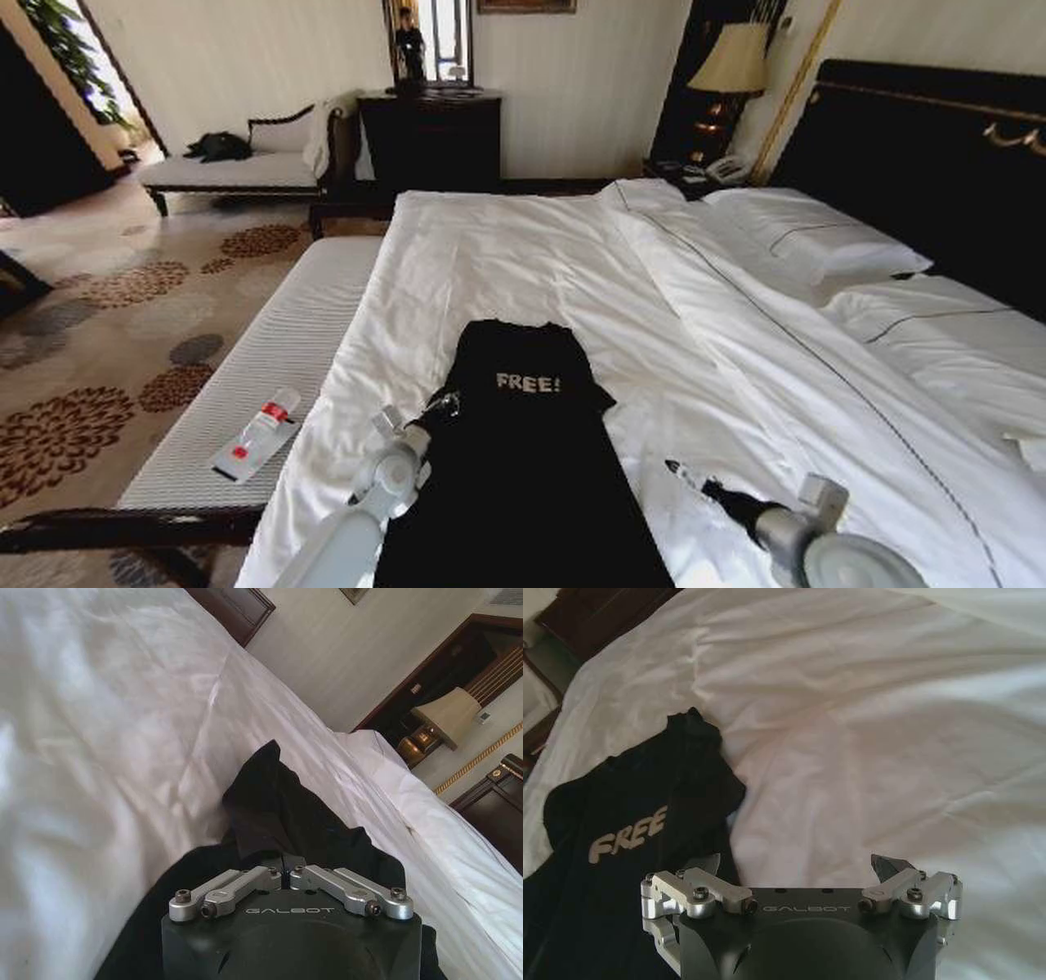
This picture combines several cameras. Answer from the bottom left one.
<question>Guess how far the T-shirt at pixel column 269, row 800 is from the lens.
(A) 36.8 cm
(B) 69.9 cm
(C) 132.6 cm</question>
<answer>A</answer>
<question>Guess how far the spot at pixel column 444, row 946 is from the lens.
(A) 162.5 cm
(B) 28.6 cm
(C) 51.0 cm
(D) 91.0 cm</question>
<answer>C</answer>
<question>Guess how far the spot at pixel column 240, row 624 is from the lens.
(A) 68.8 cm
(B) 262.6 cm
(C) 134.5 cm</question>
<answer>B</answer>
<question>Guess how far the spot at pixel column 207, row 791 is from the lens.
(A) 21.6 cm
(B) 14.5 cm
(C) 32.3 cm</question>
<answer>C</answer>
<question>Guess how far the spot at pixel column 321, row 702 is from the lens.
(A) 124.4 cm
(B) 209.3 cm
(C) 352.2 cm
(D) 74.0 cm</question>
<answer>C</answer>
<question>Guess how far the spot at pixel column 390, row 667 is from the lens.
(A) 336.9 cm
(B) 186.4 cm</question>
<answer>A</answer>
